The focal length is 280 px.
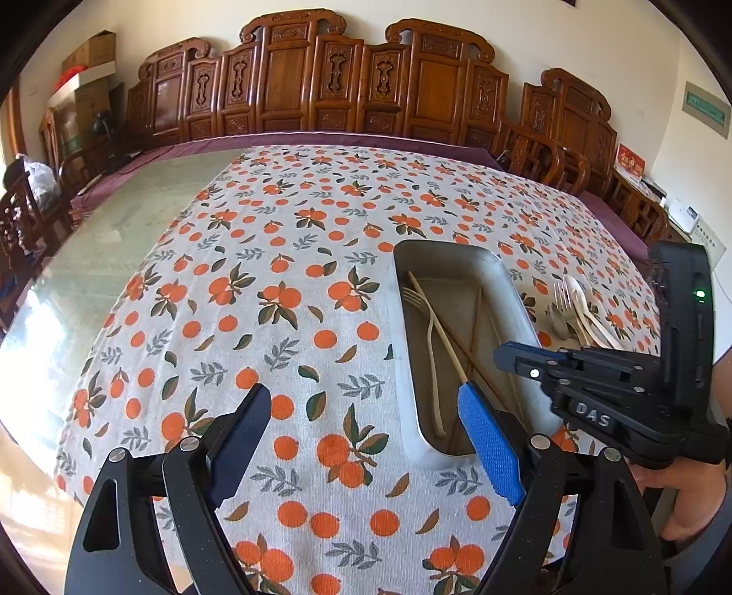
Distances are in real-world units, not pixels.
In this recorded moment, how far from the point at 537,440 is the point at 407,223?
0.37 meters

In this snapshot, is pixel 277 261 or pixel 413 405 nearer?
pixel 413 405

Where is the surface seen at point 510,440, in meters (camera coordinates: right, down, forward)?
(0.047, 0.041, 0.075)

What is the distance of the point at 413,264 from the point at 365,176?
0.969 feet

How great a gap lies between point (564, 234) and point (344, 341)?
519mm

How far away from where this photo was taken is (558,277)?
0.36 metres

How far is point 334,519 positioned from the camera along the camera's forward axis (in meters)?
0.16

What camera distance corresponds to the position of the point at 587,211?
0.61 m

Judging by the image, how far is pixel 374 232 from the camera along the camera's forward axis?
1.234ft

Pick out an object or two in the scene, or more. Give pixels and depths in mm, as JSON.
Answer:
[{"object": "bench", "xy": [438, 85], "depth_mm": 958}]

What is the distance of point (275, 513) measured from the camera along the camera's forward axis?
0.514 ft

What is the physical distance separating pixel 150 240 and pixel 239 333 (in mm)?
272

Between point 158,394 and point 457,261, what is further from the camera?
point 457,261

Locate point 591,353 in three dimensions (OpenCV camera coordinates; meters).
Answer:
(0.164, 0.030, 0.154)

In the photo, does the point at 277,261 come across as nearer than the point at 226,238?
Yes

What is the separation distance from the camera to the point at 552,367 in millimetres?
140

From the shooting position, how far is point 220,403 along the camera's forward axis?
0.21m

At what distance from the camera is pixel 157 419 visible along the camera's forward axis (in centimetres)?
18.5
